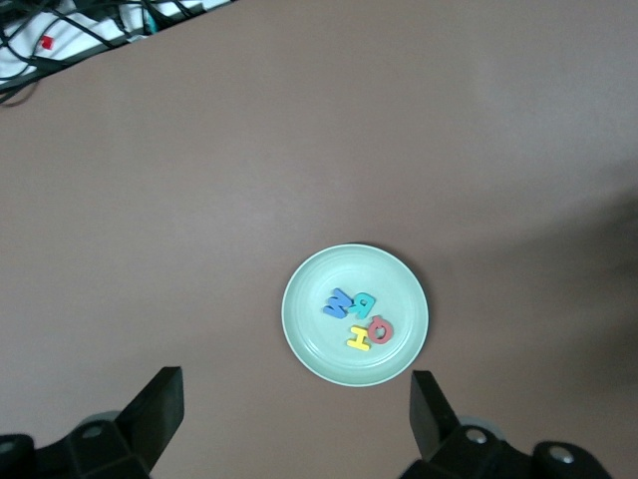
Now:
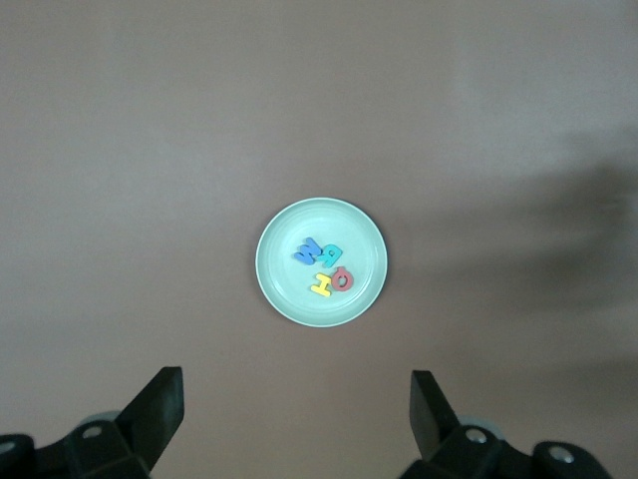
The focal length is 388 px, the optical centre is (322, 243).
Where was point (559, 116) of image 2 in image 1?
[621, 100]
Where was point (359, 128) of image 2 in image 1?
[373, 160]
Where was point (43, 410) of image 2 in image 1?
out of view
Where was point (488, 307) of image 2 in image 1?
[564, 344]
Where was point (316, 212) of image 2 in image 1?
[339, 259]
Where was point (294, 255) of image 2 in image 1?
[323, 309]
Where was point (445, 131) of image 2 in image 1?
[474, 145]
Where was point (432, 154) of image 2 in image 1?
[462, 174]
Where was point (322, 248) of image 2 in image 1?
[353, 299]
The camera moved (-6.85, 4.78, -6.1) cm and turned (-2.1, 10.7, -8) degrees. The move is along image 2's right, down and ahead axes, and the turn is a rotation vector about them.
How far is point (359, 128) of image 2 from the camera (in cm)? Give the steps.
Same point in image 1: (373, 160)
Lens distortion: small
Without the rotation = (373, 160) rotated by (2.1, -10.7, 8) degrees = (313, 149)
Disparity in x = 313 − 359 = -46 px
Pixels from centre = 313 − 322 = -9 px
Depth = (focal length × move right − pixels from centre × move ahead) / disparity = (388 × (-6.85) − (-9) × (-6.1)) / (-46) = (-2657.8 − 54.9) / (-46) = -2712.7 / (-46) = 59.0 cm
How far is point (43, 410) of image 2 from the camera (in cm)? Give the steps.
Same point in image 1: out of view, so can't triangulate
Depth by eye ≈ 63.8 cm
